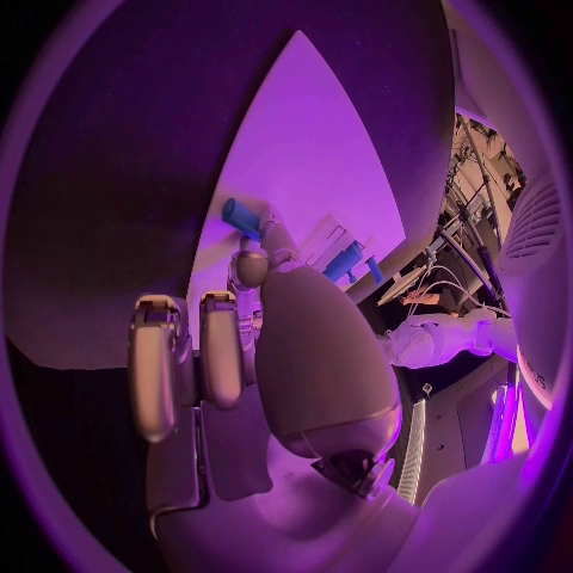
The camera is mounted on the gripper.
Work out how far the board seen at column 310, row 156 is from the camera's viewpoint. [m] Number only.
0.100
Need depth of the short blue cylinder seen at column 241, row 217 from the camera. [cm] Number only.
10.6
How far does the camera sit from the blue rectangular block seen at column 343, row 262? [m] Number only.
0.190
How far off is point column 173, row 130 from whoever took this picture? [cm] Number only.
5.7
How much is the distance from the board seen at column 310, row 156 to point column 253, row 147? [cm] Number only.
4.2
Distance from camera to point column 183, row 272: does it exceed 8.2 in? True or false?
false
